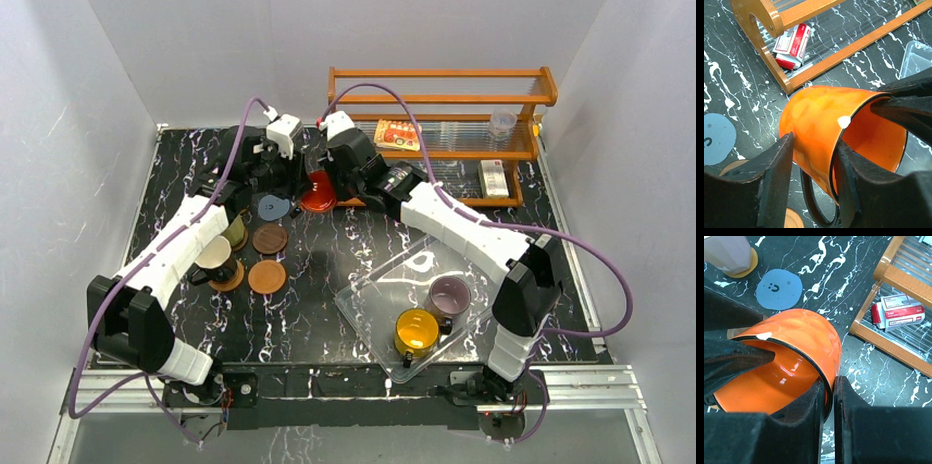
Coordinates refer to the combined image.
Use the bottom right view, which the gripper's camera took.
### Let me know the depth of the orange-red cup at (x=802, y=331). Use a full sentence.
In this image, the depth of the orange-red cup at (x=802, y=331) is roughly 13.4 centimetres.

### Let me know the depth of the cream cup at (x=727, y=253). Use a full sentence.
In this image, the depth of the cream cup at (x=727, y=253) is roughly 30.2 centimetres.

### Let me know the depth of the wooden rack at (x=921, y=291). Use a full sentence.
In this image, the depth of the wooden rack at (x=921, y=291) is roughly 21.7 centimetres.

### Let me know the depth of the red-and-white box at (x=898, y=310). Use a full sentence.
In this image, the depth of the red-and-white box at (x=898, y=310) is roughly 33.7 centimetres.

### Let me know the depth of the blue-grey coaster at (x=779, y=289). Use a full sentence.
In this image, the depth of the blue-grey coaster at (x=779, y=289) is roughly 37.4 centimetres.

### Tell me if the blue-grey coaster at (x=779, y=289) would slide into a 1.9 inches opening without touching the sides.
No

